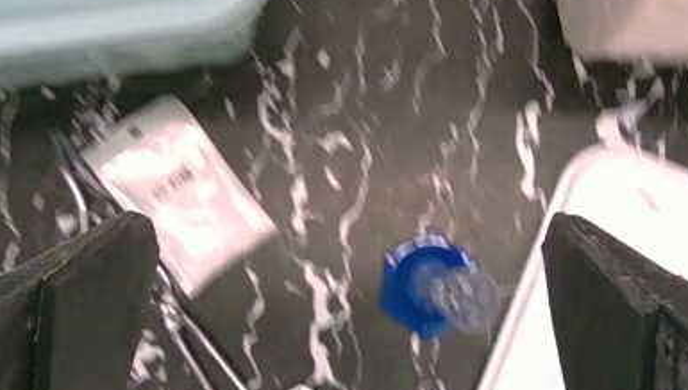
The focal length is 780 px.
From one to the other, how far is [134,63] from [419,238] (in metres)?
0.183

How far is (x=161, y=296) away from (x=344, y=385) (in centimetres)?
10.9

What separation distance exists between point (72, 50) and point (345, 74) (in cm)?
17.5

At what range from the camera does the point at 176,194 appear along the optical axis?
16.54 inches

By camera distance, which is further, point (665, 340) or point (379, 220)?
point (379, 220)

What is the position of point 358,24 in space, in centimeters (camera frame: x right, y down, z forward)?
(0.9, -9.8, 43.9)

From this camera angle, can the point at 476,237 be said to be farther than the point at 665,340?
Yes

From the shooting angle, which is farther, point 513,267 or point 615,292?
point 513,267

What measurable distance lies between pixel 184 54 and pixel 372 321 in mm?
175

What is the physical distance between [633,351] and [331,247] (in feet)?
1.093

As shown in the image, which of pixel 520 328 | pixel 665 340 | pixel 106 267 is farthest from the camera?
pixel 520 328

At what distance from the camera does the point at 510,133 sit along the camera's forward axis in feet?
1.419

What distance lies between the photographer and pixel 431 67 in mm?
436

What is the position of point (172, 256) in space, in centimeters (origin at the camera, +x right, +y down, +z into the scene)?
(-9.0, 3.2, 41.8)

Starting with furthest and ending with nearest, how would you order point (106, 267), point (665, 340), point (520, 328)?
point (520, 328)
point (106, 267)
point (665, 340)

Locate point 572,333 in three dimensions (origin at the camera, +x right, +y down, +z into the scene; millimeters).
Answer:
(38, 23, 129)

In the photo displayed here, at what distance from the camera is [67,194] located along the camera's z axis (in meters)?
0.435

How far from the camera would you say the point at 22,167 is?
43.6 cm

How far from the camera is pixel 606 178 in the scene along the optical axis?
41.7cm

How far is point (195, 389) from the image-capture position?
1.396 feet

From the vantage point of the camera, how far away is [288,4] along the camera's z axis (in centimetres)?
44.1

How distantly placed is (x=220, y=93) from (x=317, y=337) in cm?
14.4

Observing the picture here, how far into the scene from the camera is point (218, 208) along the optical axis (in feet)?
1.392
